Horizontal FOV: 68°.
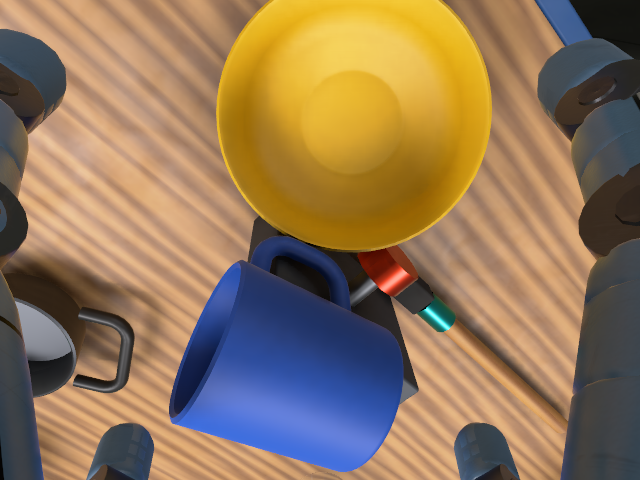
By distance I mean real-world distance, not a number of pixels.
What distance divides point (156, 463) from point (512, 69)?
1.538 feet

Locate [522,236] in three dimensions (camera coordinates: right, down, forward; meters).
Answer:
(0.157, -0.003, 0.370)

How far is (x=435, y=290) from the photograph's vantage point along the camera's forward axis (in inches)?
15.35

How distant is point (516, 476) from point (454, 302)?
0.25 metres

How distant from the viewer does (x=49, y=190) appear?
33.2 centimetres

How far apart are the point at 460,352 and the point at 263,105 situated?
275 millimetres

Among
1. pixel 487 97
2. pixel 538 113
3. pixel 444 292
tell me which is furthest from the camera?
pixel 444 292

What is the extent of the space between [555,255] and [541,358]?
109 millimetres

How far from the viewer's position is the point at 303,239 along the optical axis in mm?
273

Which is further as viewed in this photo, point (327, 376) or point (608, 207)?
point (327, 376)

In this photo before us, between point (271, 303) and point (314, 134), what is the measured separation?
0.477ft

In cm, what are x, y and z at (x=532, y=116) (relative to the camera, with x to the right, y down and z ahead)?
(14.5, -8.4, 32.5)

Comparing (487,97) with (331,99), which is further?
(331,99)

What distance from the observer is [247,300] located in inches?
7.48

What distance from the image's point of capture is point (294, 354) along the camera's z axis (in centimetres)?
19.1

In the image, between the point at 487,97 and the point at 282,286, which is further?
the point at 487,97

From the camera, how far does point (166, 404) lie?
0.44m

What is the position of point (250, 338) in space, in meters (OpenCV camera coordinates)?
(-0.027, 0.038, 0.184)

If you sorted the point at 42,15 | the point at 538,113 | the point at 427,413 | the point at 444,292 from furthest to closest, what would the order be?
the point at 427,413, the point at 444,292, the point at 538,113, the point at 42,15

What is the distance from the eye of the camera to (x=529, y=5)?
0.29m

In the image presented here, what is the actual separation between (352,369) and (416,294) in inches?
6.86

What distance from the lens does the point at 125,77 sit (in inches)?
11.80

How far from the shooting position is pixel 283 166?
0.30 metres
